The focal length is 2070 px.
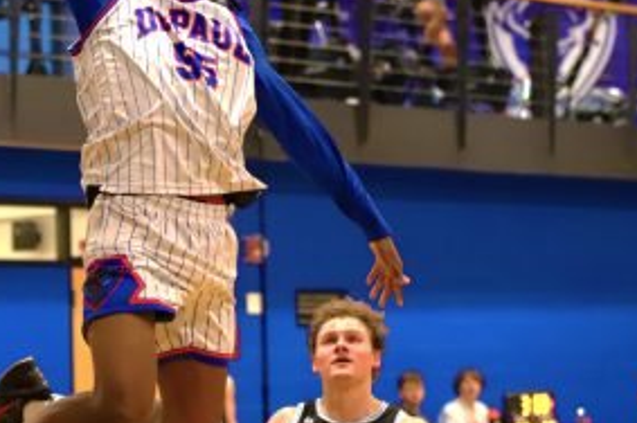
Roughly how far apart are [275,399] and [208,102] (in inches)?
401

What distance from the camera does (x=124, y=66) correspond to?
479 centimetres

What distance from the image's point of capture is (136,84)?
15.7 feet

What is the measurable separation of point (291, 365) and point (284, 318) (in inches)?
13.6

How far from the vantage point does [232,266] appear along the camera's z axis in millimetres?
5009

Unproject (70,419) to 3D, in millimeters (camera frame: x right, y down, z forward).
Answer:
(-552, 465, 4614)

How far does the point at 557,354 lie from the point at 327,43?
3856mm

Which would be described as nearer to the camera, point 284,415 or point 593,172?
point 284,415

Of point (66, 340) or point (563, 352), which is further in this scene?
point (563, 352)

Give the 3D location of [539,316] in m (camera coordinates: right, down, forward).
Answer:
(1.81, 0.86, 17.16)

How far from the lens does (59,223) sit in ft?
45.0

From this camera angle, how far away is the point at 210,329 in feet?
16.1

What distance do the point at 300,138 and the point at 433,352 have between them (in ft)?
36.1

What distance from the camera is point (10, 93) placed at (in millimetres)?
12760

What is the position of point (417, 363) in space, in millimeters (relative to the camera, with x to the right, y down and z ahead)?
(762, 1172, 16088)

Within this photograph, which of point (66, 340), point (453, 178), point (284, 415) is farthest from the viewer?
point (453, 178)

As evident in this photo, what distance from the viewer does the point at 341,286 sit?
50.8 feet

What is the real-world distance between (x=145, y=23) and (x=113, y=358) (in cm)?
80

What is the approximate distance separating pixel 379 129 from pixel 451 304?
2082 millimetres

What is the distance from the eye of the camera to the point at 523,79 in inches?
630

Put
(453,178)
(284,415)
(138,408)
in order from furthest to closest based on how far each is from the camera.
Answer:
(453,178), (284,415), (138,408)

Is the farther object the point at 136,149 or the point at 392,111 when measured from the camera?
the point at 392,111

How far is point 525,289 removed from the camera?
17.0 meters
